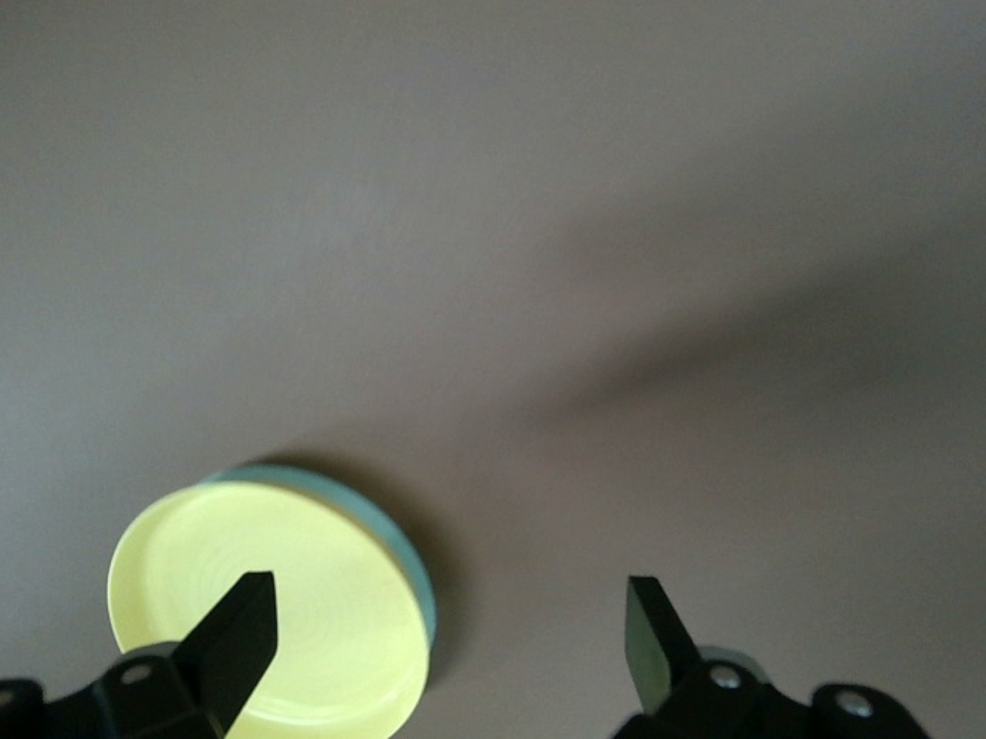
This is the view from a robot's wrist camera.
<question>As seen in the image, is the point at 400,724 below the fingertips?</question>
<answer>yes</answer>
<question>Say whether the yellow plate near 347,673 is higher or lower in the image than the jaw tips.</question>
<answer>lower</answer>
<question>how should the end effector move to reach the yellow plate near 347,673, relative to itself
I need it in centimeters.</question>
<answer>left 7.7 / down 14.2 / forward 17.6</answer>
